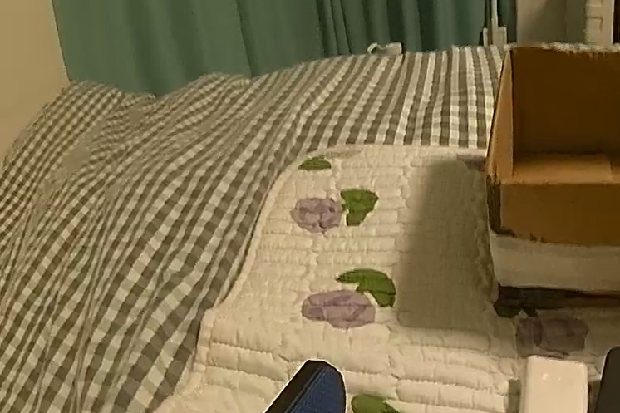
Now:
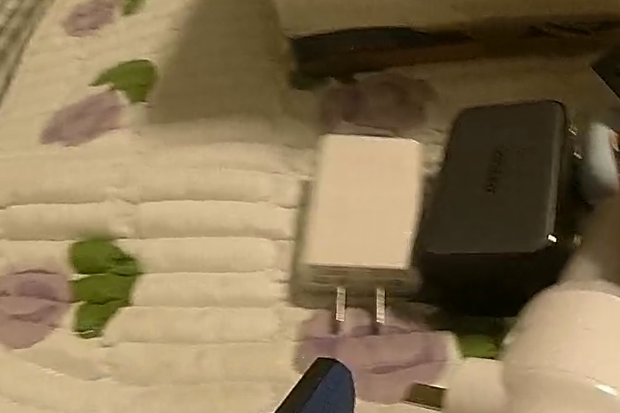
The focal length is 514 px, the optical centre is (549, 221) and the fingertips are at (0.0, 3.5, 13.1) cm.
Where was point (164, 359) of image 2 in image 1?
out of view
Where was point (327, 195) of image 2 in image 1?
[533, 393]
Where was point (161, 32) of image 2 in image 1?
[388, 250]
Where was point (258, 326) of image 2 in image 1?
out of view
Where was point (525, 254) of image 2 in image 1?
out of view
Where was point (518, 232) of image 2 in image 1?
out of view
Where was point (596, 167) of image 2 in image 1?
out of view
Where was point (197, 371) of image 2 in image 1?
out of view
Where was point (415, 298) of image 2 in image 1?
out of view
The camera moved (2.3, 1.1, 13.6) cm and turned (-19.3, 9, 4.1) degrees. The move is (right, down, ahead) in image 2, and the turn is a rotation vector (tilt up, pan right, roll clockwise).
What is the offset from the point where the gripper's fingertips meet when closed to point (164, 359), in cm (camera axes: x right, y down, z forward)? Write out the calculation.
Same point in image 1: out of view, so can't triangulate
Depth ~ 11.7 cm
Right of the camera ~ -11.5 cm
Down from the camera ~ 4.1 cm
Offset = (right, down, depth) - fingertips = (-11.5, 4.1, 11.7) - (0.0, 3.5, 13.1) = (-11.5, 0.6, -1.4) cm
Is that point where the fingertips would close? no
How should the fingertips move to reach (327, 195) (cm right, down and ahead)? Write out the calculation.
Same point in image 1: (533, 393)
Lens distortion: too large to triangulate
Depth ~ 15.8 cm
Right of the camera ~ -7.3 cm
Down from the camera ~ -0.9 cm
Offset = (right, down, depth) - fingertips = (-7.3, -0.9, 15.8) - (0.0, 3.5, 13.1) = (-7.3, -4.4, 2.7) cm
Is that point where the fingertips would close? no
